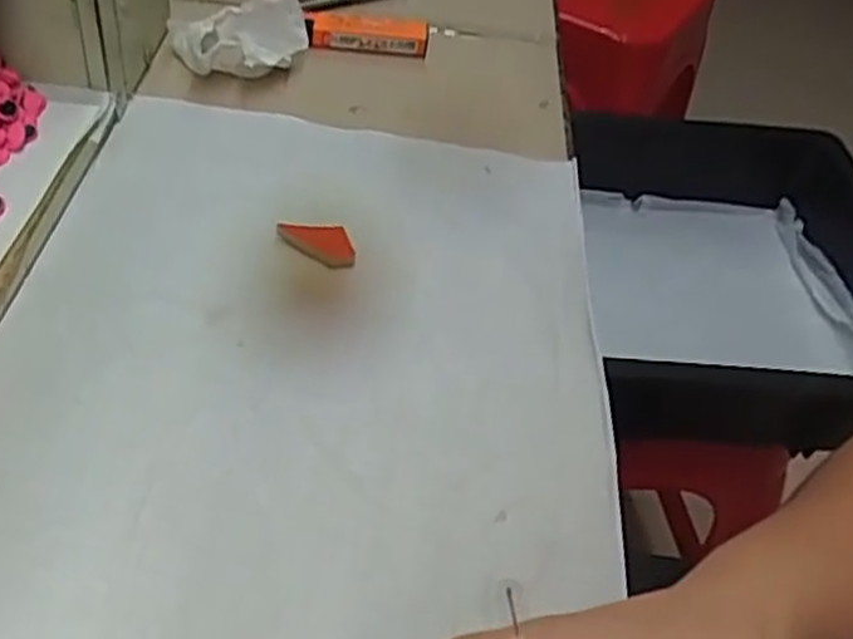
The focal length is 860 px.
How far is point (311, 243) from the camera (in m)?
0.387
